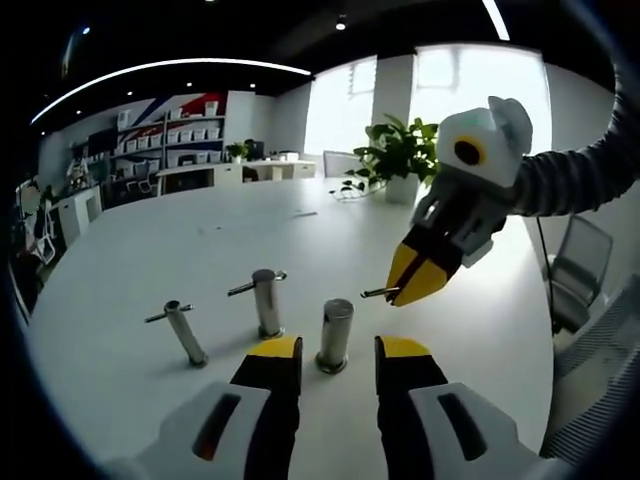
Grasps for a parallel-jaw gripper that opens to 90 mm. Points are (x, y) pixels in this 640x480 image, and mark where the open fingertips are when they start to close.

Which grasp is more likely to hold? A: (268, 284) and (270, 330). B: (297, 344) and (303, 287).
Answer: A

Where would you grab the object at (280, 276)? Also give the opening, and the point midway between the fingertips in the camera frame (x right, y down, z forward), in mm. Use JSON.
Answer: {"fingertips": [[235, 298], [299, 311]], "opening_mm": 59, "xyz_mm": [-58, 52, 169]}

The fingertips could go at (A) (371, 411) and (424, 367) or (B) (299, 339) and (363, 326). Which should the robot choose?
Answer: B

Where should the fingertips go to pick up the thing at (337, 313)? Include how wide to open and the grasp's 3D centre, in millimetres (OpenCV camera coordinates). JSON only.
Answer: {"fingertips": [[305, 333], [362, 341]], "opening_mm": 42, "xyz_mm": [0, 68, 145]}

